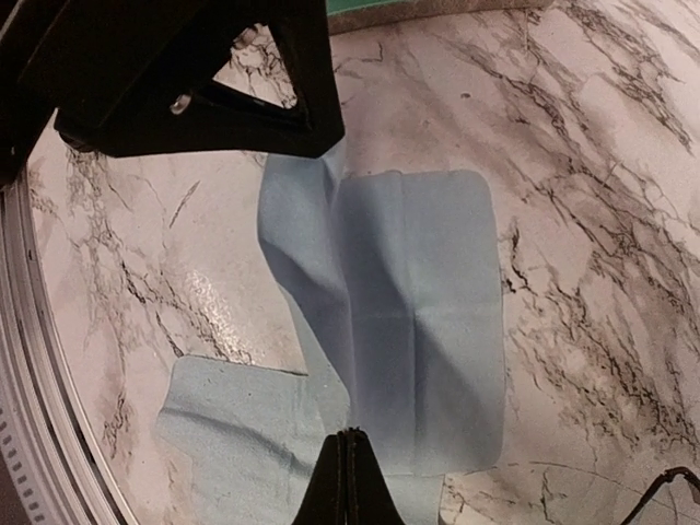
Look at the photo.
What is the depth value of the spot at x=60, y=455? 176 millimetres.
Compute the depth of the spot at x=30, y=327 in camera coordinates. 199 millimetres.
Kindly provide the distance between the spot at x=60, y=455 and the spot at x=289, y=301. 195 millimetres.
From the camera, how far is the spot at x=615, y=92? 163 millimetres.
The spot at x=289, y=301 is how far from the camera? 163 millimetres.
